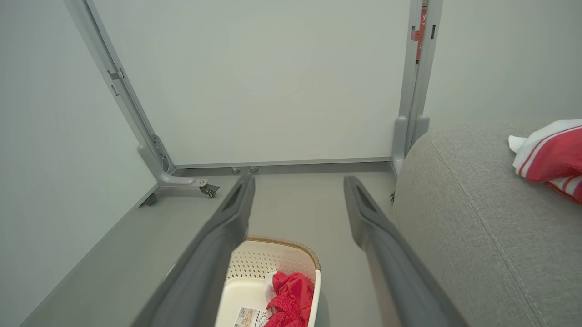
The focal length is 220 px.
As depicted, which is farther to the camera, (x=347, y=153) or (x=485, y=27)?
(x=347, y=153)

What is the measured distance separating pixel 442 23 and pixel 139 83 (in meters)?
0.991

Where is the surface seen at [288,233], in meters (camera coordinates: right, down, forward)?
(-0.006, 0.219, 0.691)

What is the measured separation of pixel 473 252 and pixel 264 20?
2.327 ft

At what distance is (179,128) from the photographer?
0.892 m

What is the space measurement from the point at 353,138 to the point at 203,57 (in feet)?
1.890

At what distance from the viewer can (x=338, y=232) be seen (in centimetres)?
66.3

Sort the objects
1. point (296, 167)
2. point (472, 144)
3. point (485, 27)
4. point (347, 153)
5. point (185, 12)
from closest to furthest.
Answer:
point (472, 144) < point (485, 27) < point (185, 12) < point (347, 153) < point (296, 167)

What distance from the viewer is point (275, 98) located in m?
0.767

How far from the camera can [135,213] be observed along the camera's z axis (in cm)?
89.6

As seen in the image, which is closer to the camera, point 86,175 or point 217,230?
point 217,230

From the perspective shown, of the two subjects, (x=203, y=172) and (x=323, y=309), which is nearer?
(x=323, y=309)

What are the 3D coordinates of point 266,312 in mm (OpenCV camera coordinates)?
(-54, 339, 501)

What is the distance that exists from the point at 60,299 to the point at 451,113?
1318 mm

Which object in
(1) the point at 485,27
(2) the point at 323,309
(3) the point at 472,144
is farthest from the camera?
(1) the point at 485,27

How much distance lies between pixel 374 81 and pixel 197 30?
571 millimetres

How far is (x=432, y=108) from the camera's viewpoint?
2.304 feet

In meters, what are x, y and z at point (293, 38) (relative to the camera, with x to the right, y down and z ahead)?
(0.011, -0.371, 0.656)

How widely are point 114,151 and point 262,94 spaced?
51.9cm

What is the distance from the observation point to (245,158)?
3.046 ft

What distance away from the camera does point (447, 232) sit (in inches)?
11.51

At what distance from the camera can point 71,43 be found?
0.581m

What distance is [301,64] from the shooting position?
2.274ft
